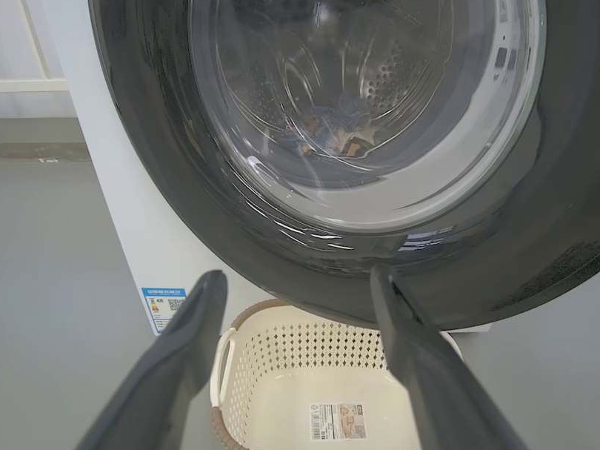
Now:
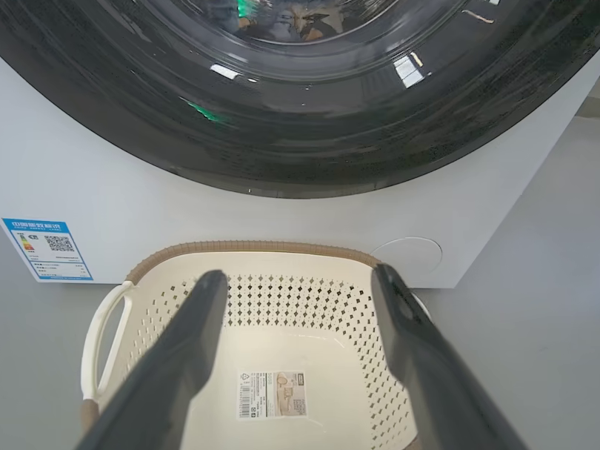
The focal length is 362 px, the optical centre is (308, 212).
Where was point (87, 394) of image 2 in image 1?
[214, 403]
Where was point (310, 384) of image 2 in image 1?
[367, 413]
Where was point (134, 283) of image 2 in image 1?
[236, 329]
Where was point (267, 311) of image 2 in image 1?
[329, 354]
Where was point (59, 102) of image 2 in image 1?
[198, 211]
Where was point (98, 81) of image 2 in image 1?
[222, 197]
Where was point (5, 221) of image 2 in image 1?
[143, 289]
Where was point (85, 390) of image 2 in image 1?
[213, 401]
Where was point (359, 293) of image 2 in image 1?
hidden
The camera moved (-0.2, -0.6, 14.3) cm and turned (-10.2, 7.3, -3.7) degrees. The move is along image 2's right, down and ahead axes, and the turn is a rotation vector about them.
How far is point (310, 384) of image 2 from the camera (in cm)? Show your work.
In image 1: (367, 413)
Lens distortion: small
Without the rotation = (367, 413) rotated by (10.2, -7.3, 3.7) degrees = (308, 336)
Parallax in y = 336 - 384 = -48 px
Pixels from centre = 336 - 212 = 124 px
Depth = (focal length * move down - pixels from centre * move ahead) / parallax = (362 * (-0.6) - 124 * 14.3) / (-48) = (-217.2 - 1773.2) / (-48) = -1990.4 / (-48) = 41.5 cm
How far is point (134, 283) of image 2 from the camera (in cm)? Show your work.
In image 1: (236, 329)
Lens distortion: small
Without the rotation = (236, 329) rotated by (10.2, -7.3, 3.7) degrees = (185, 257)
Parallax in x = 185 - 134 = 51 px
Pixels from centre = 185 - 308 = -123 px
Depth = (focal length * move right - pixels from centre * move ahead) / parallax = (362 * (-0.2) - (-123) * 14.3) / 51 = (-72.4 - (-1758.9)) / 51 = 1686.5 / 51 = 33.1 cm
